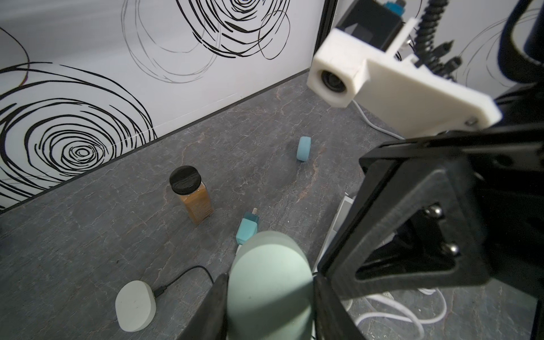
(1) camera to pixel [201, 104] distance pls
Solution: 51.7 cm
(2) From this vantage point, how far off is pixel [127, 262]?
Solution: 30.8 cm
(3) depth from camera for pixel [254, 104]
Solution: 56.4 cm
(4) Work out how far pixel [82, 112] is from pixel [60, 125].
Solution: 4.4 cm
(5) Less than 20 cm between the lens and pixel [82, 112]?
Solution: no
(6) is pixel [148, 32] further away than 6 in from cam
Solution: yes
